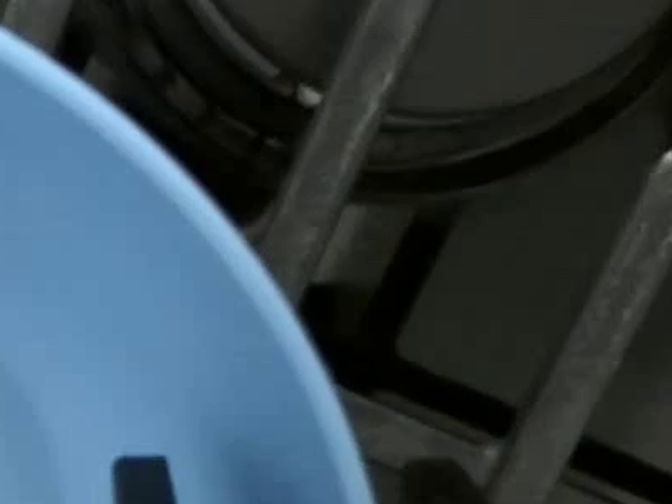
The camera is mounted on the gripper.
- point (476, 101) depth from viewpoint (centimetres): 23.4
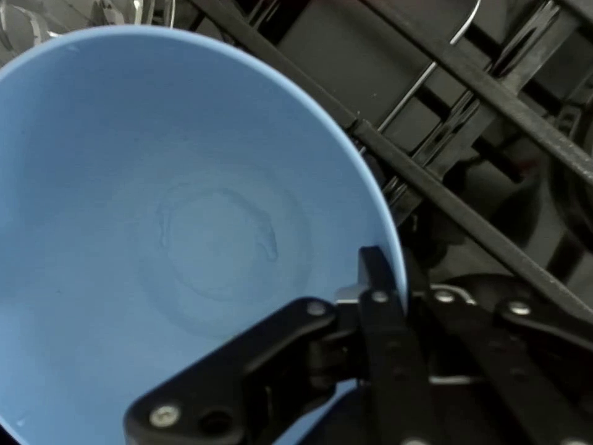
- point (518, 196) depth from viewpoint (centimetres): 25.4
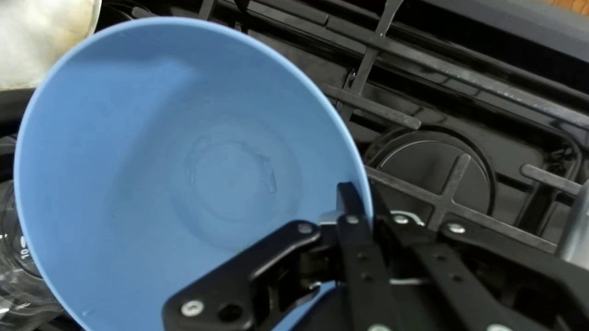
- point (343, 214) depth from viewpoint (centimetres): 13.2
